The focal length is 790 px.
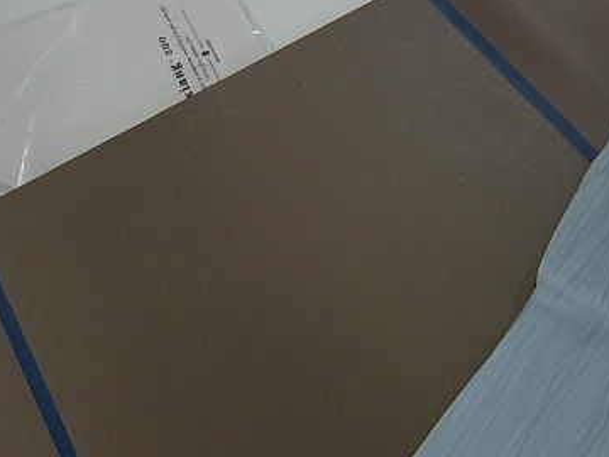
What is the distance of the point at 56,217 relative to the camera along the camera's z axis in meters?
0.567

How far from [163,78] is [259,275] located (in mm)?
300

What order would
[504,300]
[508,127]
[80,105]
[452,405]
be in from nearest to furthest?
1. [452,405]
2. [504,300]
3. [508,127]
4. [80,105]

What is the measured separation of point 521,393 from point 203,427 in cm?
19.5

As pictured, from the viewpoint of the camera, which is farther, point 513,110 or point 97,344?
point 513,110

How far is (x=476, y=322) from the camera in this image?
0.503 m

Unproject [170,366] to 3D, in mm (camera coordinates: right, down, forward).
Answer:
(-87, 90, 504)

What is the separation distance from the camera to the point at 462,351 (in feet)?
1.621

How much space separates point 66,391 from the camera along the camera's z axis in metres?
0.501

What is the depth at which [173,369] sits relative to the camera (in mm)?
503

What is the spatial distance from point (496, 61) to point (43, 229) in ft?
1.170

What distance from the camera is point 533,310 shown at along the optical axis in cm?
50.3

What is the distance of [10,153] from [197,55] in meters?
0.199

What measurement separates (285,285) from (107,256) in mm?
129

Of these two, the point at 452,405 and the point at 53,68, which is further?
the point at 53,68

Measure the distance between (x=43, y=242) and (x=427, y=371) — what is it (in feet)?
0.931

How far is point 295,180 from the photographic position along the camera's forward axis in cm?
56.7

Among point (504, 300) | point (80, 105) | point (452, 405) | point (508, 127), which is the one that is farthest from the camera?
point (80, 105)

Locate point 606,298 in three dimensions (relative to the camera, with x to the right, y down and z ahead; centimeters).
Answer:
(19.0, 4.5, 50.3)

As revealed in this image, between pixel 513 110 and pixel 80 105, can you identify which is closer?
pixel 513 110

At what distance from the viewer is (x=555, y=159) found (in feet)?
1.826

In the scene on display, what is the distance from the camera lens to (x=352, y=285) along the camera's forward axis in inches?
20.58

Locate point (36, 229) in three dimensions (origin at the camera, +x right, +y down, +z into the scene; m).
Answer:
(-0.194, 0.001, 0.563)
